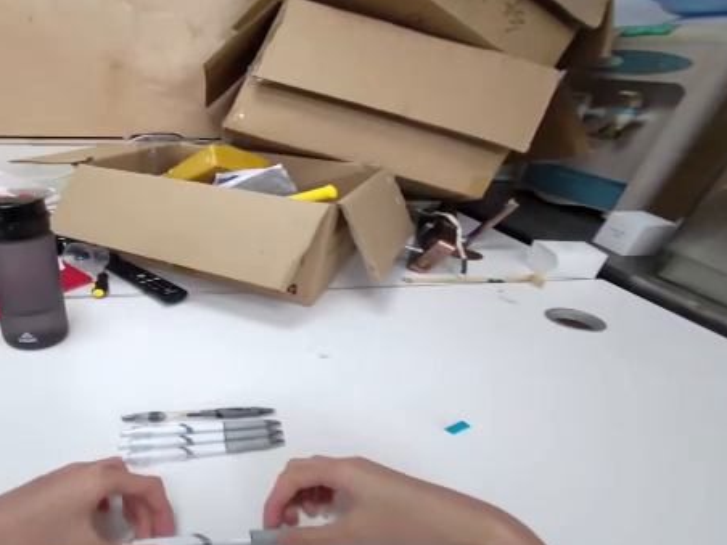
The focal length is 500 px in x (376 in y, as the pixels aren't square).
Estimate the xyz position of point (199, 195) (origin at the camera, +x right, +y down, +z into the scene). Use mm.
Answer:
(-211, -134, 633)

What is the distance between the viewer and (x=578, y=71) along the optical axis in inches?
45.47

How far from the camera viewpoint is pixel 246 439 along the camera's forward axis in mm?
441

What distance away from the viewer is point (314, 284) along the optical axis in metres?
0.685

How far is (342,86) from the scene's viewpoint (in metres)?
0.802

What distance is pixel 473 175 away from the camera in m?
0.917

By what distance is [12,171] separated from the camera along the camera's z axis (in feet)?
2.820

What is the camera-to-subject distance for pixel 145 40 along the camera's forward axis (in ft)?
3.167

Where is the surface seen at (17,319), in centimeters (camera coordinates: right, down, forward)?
(-36.9, 7.0, 46.8)

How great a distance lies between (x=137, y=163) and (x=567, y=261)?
2.358ft

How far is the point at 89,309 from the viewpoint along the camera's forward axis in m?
0.592

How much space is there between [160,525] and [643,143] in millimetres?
1118

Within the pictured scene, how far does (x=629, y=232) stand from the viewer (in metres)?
0.978

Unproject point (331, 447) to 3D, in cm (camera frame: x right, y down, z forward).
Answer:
(-3.1, 20.0, 45.8)
